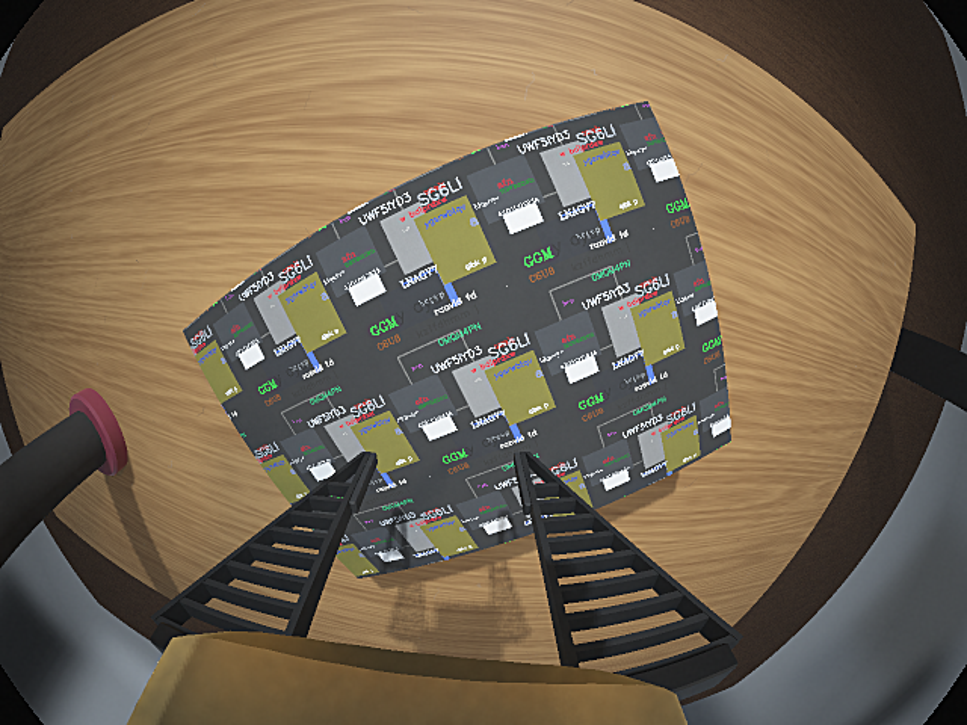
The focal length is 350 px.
Say the move that gets the fingers lined up with the box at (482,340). In inches, please. Answer in a sentence.

In the plane normal to the approach direction, the tool must move to align with the box by 0.5 inches right and 1.2 inches up.

Say the move that gets the fingers lined up with the surface at (404,473). In inches, please. Answer in a sentence.

In the plane normal to the approach direction, the tool must move to align with the surface at (404,473) by 0.9 inches left and 1.3 inches down.

Say the move that gets the fingers lined up with the surface at (706,384). In inches, please. Answer in a sentence.

In the plane normal to the approach direction, the tool must move to align with the surface at (706,384) by 4.9 inches right and 0.4 inches up.

Say the move that gets the fingers lined up with the surface at (650,313). In inches, please. Answer in a sentence.

In the plane normal to the approach direction, the tool must move to align with the surface at (650,313) by 3.4 inches right and 1.7 inches up.

How far ahead along the tool axis is the box from the TCP? In inches, please. Answer in a sentence.

Moving straight along its axis, the tool tip reaches the level of the box after 1.4 inches.

